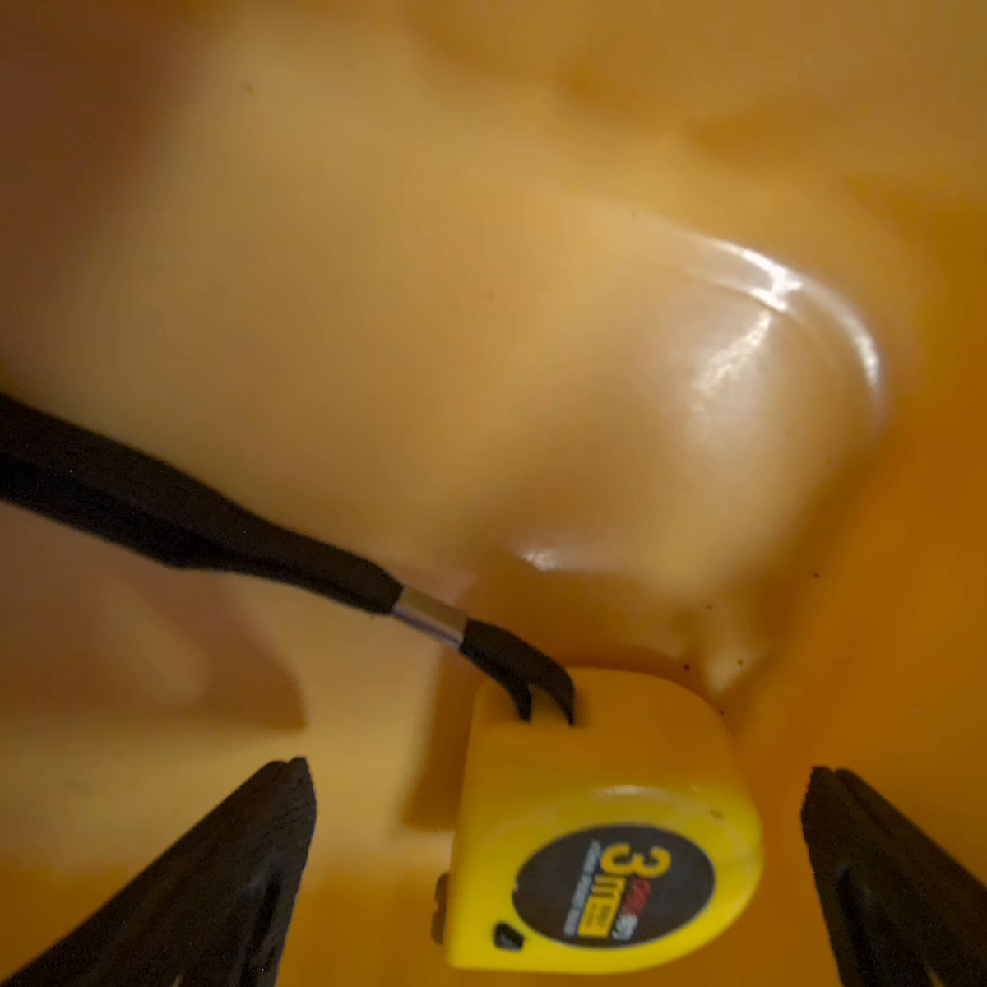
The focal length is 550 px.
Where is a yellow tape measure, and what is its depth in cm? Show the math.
Pixel: (607, 858)
Opposite edges: (459, 815), (761, 830)
Size in the image = sqrt((761 - 459)**2 + (830 - 815)**2) = 302 px
Real size ~ 5.0 cm
Distance from the camera = focal length * real size / size in the image = 550 * 5.0 / 302 = 9.1 cm
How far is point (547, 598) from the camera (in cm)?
9.8
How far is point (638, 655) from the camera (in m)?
0.106
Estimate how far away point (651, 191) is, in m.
0.072
